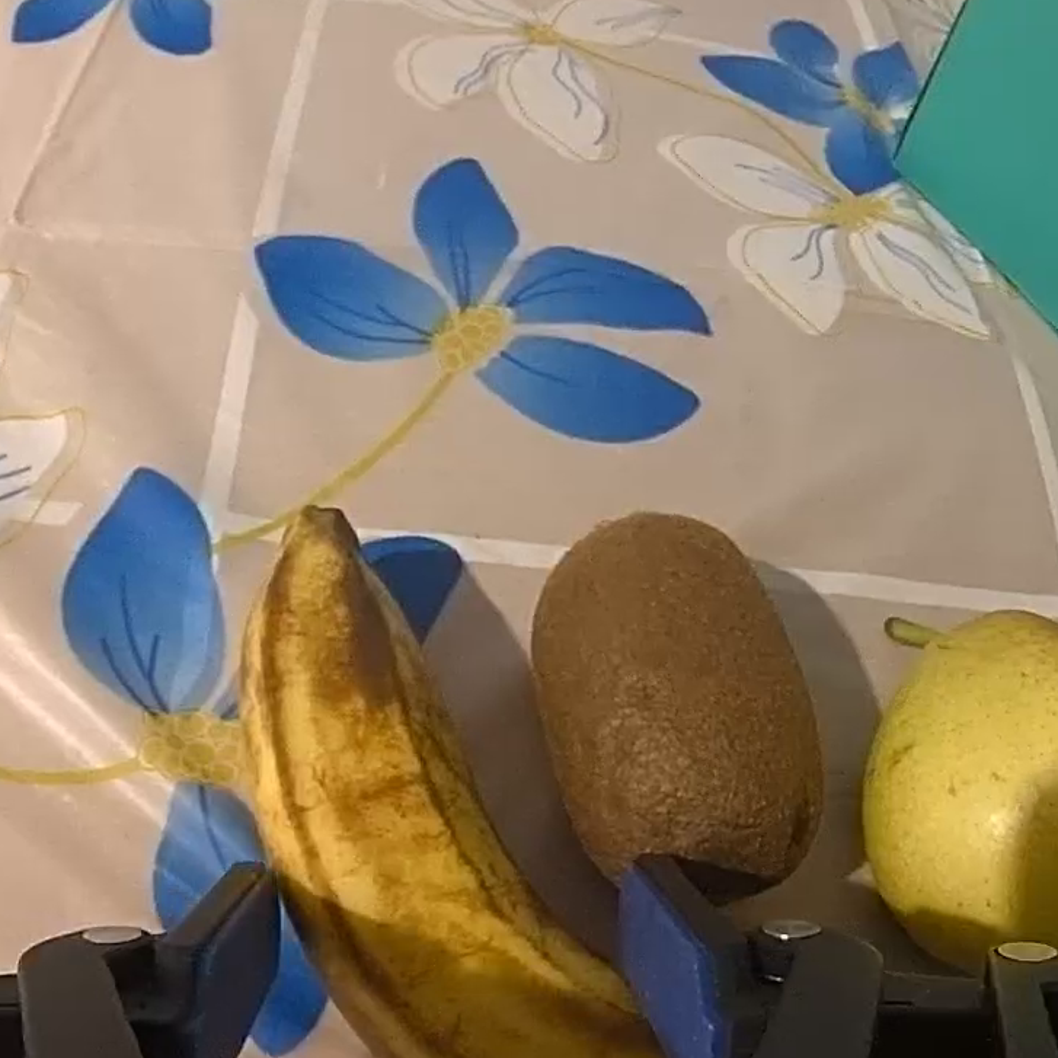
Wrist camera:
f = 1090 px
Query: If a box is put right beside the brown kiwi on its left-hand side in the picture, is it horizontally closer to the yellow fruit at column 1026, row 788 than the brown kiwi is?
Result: no
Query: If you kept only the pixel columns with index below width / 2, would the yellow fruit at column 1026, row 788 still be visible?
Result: no
